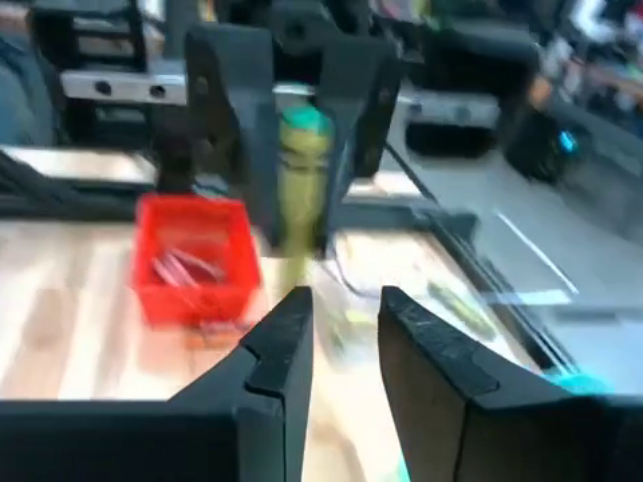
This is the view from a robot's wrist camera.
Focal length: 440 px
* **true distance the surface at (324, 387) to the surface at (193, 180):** 29.3 cm
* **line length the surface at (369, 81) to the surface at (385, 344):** 9.3 cm
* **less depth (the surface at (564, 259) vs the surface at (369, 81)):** The surface at (369, 81)
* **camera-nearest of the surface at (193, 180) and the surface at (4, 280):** The surface at (4, 280)
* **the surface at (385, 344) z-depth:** 9.8 cm
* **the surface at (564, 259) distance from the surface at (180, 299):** 256.1 cm
